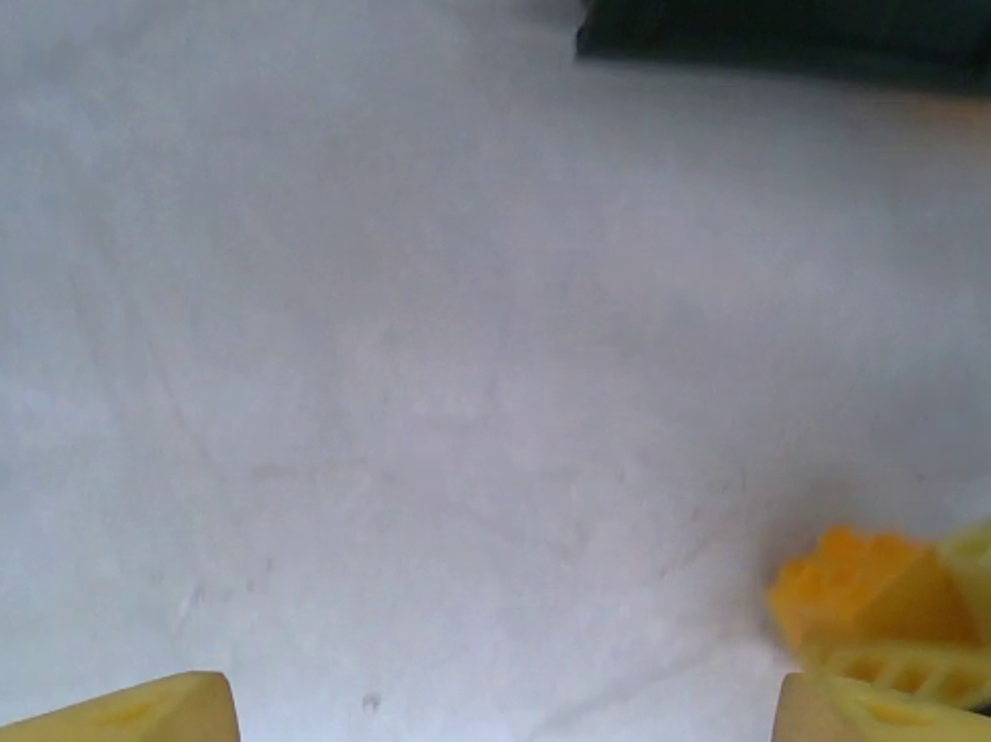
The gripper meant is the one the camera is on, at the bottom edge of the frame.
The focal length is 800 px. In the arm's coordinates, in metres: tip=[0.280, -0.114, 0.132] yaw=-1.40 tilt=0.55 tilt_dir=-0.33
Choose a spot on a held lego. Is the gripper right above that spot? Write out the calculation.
Held lego: at (855, 586)
Spot straight below the gripper: (378, 564)
Error right in the picture ≈ 0.114 m
Error up in the picture ≈ -0.008 m
Picture right, in the arm's axes = (cos(yaw), sin(yaw)) = (cos(-1.40), sin(-1.40)) = (0.170, -0.985)
Picture up, in the arm's axes = (-sin(yaw), cos(yaw)) = (0.985, 0.170)
Move = error right × picture right + error up × picture up = 0.114 × (0.170, -0.985) + (-0.008) × (0.985, 0.170) = (0.012, -0.114) m
New position = tip + move = (0.280, -0.114) + (0.012, -0.114) = (0.292, -0.228) m
Length of the move = √(0.012² + (-0.114)²) = 0.115 m
Lined up (within 0.02 m)? 0.115 ≥ 0.02, so no
